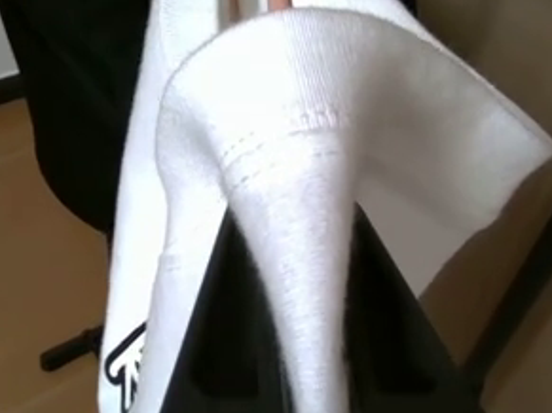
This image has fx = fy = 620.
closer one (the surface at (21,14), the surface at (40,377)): The surface at (21,14)
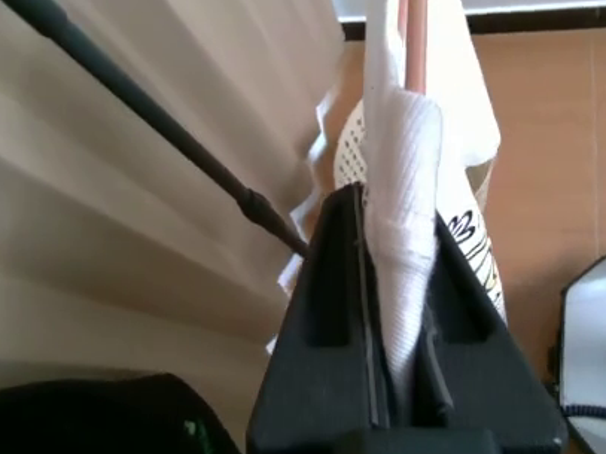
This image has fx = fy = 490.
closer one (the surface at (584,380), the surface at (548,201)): The surface at (584,380)
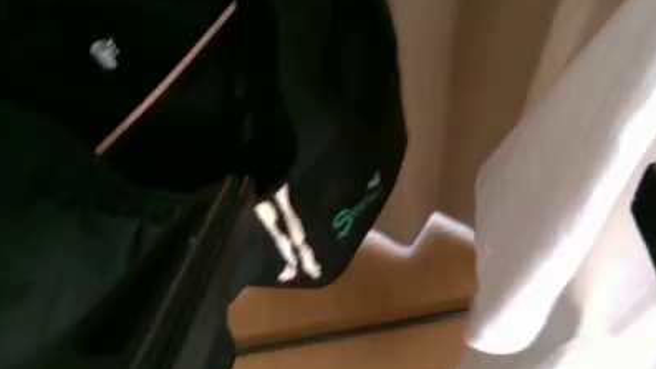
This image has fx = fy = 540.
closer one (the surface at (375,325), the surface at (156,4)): The surface at (156,4)
